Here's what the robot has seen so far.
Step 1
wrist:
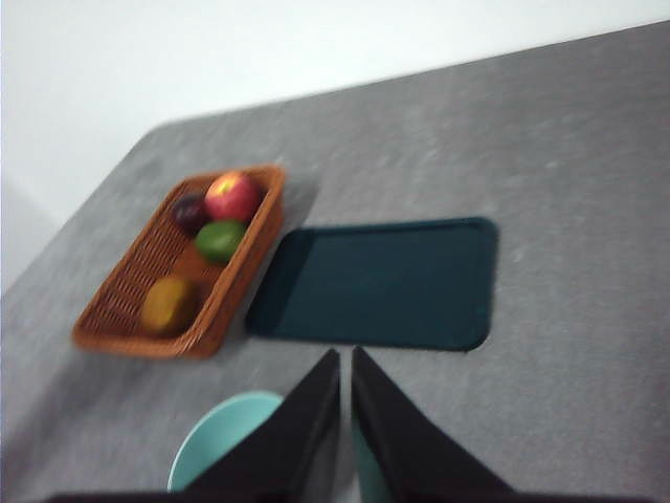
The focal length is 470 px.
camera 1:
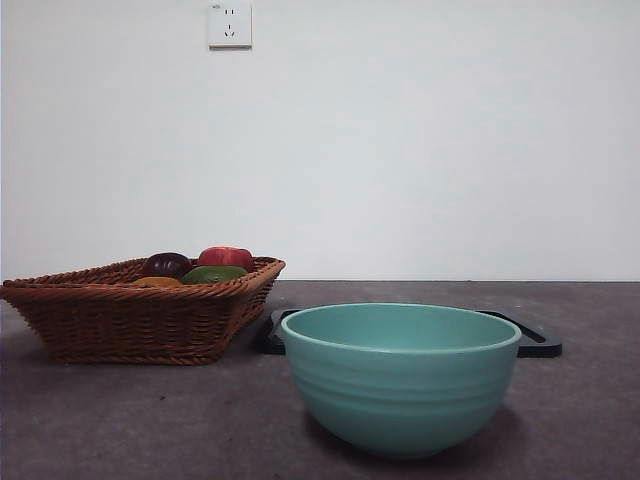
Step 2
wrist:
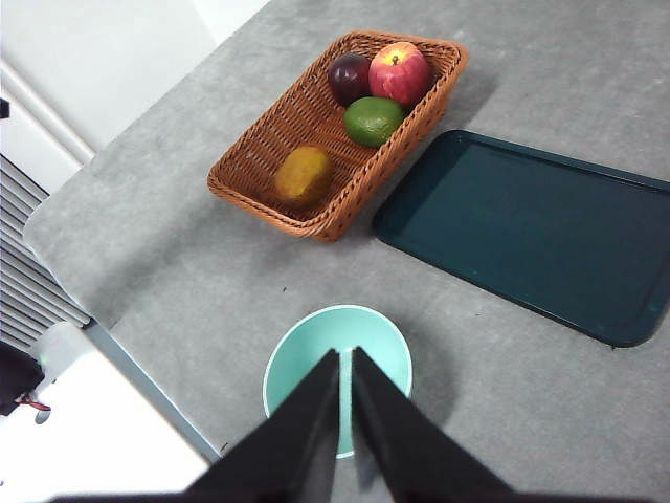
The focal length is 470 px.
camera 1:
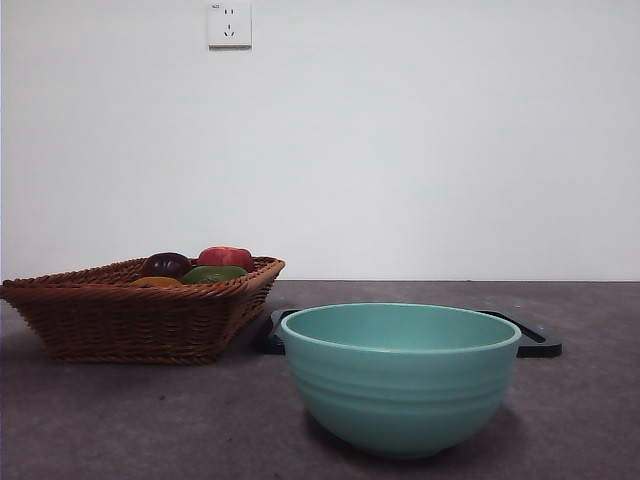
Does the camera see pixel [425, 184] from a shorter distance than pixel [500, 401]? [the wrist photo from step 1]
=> No.
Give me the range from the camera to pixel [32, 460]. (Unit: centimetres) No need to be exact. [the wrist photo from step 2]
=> 47 cm.
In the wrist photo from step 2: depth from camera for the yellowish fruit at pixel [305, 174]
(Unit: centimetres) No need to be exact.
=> 50 cm.
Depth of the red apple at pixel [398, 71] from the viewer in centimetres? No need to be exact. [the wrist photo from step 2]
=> 51 cm.
